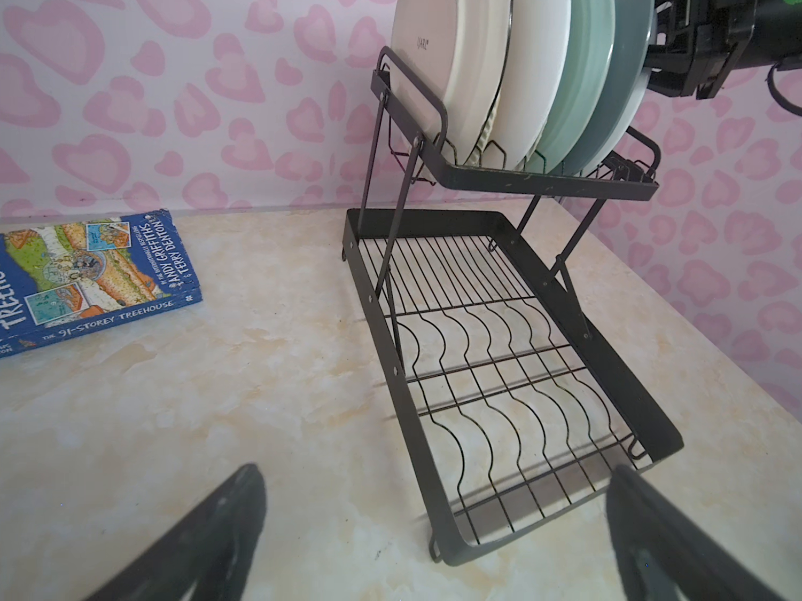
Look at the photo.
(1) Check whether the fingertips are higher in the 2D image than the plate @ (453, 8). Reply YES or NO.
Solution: NO
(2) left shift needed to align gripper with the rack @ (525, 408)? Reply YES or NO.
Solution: NO
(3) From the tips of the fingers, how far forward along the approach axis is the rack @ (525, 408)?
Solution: ~26.5 centimetres
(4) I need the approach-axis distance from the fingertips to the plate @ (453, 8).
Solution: ~23.5 centimetres
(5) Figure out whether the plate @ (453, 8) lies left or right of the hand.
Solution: Right
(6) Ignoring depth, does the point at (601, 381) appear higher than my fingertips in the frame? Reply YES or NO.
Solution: YES
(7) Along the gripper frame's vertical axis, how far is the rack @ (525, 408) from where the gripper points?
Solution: Down: 24.1 centimetres
